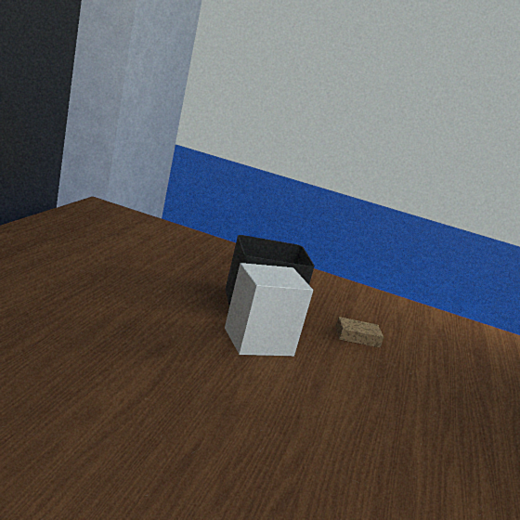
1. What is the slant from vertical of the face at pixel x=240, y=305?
0°
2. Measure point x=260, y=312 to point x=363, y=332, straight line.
19cm
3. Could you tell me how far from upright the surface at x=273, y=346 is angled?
0°
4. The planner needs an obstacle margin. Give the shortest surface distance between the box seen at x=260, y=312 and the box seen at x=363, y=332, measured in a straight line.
9cm
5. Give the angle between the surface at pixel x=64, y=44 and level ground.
90°
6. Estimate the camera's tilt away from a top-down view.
70°
